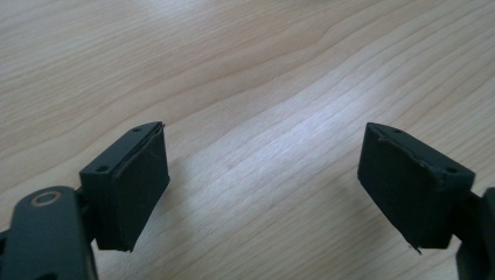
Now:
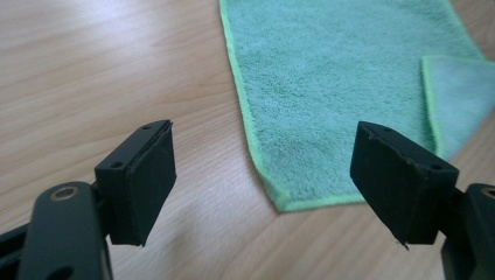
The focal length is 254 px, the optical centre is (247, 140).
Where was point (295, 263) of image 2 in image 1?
[389, 33]
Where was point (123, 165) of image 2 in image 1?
on the gripper
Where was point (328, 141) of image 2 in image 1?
out of view
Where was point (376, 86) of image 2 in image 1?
out of view
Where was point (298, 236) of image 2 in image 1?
[391, 18]
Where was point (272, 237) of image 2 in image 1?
[368, 16]
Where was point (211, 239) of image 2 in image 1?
[315, 11]
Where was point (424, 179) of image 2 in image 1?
on the gripper
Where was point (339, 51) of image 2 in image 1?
out of view
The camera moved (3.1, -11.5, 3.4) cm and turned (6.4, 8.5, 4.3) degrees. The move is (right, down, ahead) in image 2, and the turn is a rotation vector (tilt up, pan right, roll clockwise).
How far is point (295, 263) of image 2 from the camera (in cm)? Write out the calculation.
In image 1: (389, 33)
Lens distortion: small
With the camera's turn undone = (389, 33) rotated by (-6.4, -8.5, -4.3) degrees = (332, 63)
Disparity in y = 63 − 263 = -200 px
Pixels from centre = 63 − 140 = -77 px
Depth = (focal length × move down − pixels from centre × move ahead) ÷ disparity = (254 × (-11.5) − (-77) × 3.4) ÷ (-200) = (-2921 − (-261.8)) ÷ (-200) = -2659.2 ÷ (-200) = 13.3 cm
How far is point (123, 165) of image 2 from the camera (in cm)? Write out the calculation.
In image 1: it moves with the camera, so can't triangulate
Depth ≈ 6.4 cm
